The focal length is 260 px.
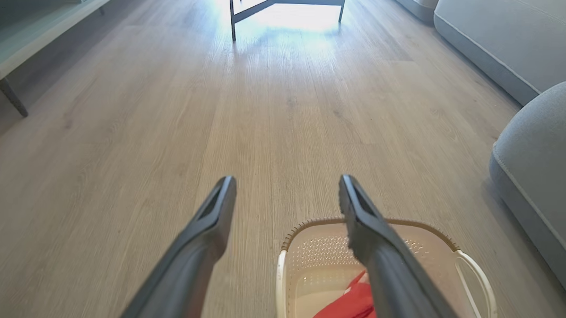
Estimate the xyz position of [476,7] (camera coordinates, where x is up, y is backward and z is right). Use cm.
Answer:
(73.2, -115.8, 93.0)

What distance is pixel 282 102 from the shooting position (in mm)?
952

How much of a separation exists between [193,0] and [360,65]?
4.082ft

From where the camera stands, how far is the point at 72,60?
1118 mm

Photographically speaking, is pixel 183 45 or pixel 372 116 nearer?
pixel 372 116

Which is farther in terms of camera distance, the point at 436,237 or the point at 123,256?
the point at 123,256

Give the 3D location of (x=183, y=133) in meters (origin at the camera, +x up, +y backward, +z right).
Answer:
(0.081, -0.825, -0.308)

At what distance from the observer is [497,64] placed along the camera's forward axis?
1.05 meters

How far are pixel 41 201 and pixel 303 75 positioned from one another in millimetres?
933

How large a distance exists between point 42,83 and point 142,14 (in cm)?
76.1

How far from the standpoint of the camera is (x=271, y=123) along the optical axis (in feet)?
2.84

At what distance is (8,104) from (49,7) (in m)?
0.44

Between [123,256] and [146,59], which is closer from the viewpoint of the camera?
[123,256]

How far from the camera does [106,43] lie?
4.032 feet

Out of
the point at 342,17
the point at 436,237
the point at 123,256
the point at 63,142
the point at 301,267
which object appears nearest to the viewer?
the point at 436,237

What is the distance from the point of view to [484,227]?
618 millimetres

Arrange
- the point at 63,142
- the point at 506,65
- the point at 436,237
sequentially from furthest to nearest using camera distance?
the point at 506,65
the point at 63,142
the point at 436,237

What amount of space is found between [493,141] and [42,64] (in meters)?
1.78

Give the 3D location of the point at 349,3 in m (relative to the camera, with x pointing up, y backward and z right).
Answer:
(1.140, -1.840, 0.482)

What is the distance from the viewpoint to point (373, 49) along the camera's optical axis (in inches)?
51.70

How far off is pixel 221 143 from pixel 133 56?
2.340 feet

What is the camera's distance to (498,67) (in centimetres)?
105.0

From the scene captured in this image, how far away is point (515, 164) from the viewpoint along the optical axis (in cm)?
55.8
